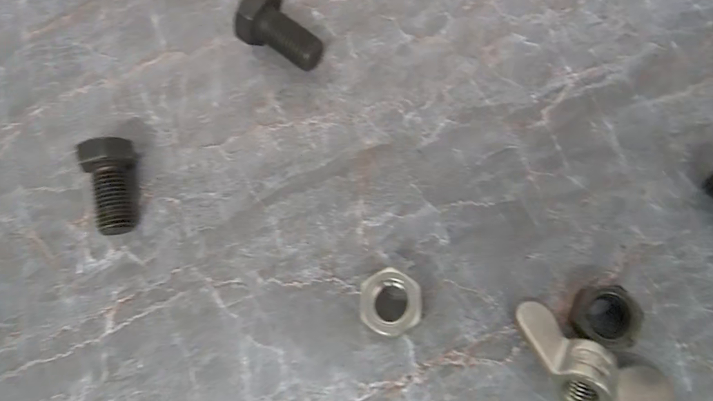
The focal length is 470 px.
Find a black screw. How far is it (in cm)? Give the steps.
Position in the image: (264, 25)
Edges: (238, 7), (323, 49)
Apparent size = sqrt((323 - 238)**2 + (49 - 7)**2) = 95 px
Real size ~ 4.2 cm
Depth = focal length * real size / apparent size = 470 * 4.2 / 95 = 20.8 cm
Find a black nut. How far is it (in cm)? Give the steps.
Position in the image: (604, 310)
Edges: (595, 341), (619, 286)
Apparent size = sqrt((619 - 595)**2 + (341 - 286)**2) = 60 px
Real size ~ 2.1 cm
Depth = focal length * real size / apparent size = 470 * 2.1 / 60 = 16.4 cm
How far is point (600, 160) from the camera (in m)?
0.190
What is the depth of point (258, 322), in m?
0.202
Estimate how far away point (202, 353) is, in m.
0.203
